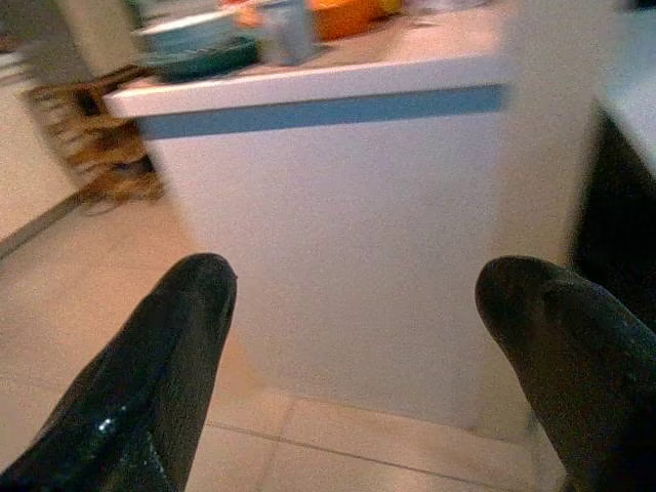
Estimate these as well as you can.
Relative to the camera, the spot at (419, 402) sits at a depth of 0.883 m.
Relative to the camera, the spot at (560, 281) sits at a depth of 0.080 m.
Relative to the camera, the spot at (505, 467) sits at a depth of 0.822 m.
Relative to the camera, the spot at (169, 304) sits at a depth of 0.074 m.
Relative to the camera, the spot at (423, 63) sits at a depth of 0.460 m.
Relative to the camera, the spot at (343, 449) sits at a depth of 0.898 m.
